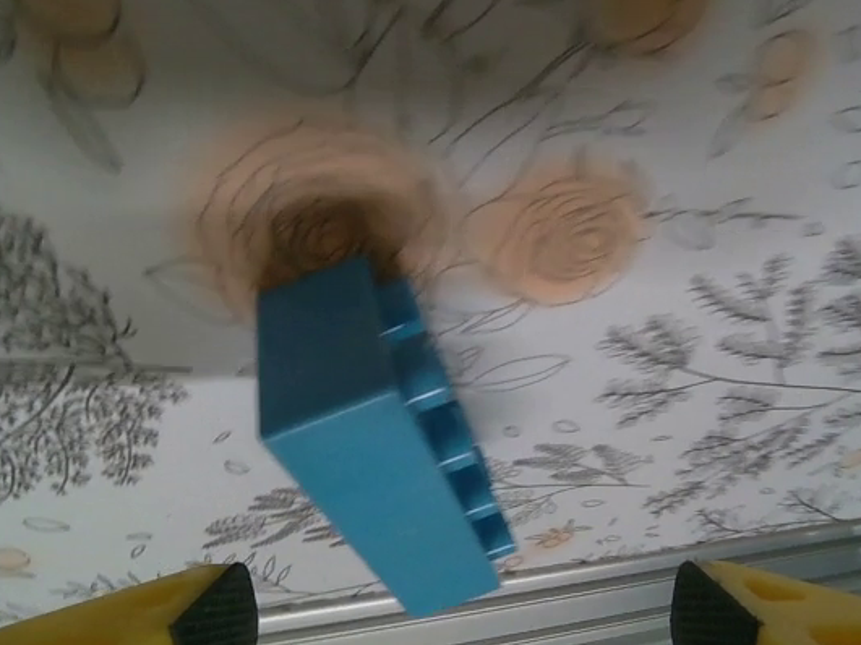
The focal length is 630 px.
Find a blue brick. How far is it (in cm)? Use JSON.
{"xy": [360, 415], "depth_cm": 8.2}
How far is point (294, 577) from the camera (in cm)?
16.2
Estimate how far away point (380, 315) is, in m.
0.09
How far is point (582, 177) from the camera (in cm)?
10.2
